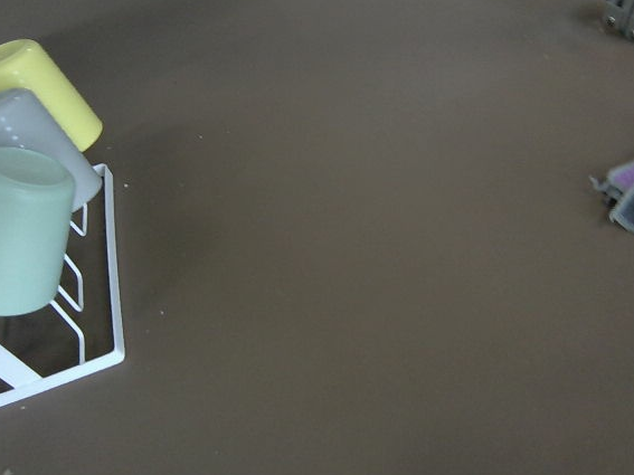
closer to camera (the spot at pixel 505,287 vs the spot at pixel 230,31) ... The spot at pixel 505,287.
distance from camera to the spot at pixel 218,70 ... 62.3 cm.
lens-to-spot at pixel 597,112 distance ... 47.6 cm.
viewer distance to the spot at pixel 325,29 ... 64.5 cm.
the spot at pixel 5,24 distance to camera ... 81.2 cm.
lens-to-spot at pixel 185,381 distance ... 36.8 cm.
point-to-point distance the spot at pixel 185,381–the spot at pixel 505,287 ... 24.0 cm.
